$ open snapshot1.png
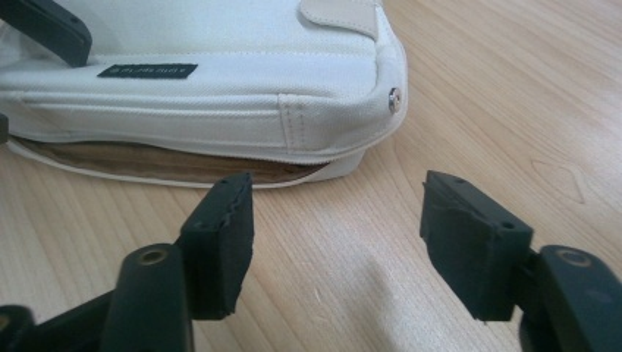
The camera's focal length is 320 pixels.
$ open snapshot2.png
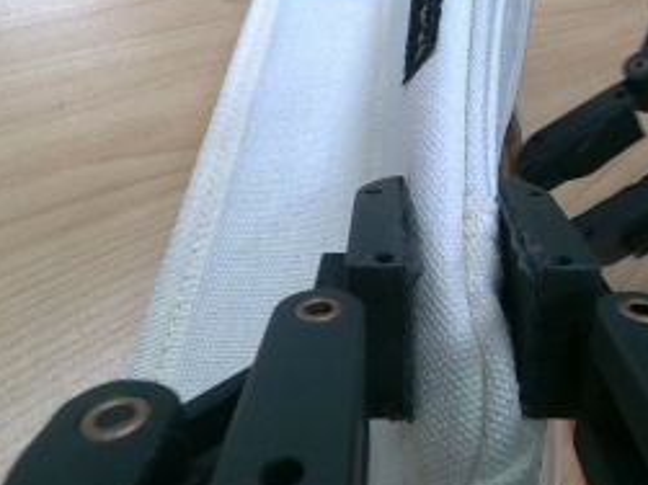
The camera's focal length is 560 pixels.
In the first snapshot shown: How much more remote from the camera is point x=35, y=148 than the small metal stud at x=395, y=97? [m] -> 0.038 meters
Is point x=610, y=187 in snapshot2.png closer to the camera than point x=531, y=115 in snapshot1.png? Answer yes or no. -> no
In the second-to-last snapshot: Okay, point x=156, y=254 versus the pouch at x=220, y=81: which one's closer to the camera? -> point x=156, y=254
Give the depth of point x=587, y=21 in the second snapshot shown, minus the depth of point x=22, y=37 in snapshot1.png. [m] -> 0.147 meters
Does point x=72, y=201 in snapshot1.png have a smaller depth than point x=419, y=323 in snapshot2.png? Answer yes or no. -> no
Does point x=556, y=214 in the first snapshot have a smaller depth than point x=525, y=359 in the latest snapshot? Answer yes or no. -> no
